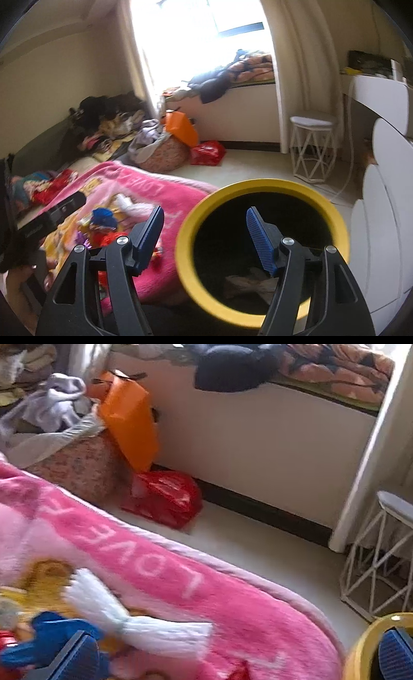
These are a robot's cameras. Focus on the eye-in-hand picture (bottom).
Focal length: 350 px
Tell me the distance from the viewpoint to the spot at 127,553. Around 38.6 centimetres.
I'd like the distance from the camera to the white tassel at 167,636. Its depth is about 25.7 centimetres.
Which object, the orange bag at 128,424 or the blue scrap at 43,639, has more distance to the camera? The farther one is the orange bag.
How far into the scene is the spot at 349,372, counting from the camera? It's roughly 122.9 centimetres from the lens.
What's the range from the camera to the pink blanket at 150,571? 37.0 centimetres, roughly.
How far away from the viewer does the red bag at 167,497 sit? Maybe 146.6 centimetres.
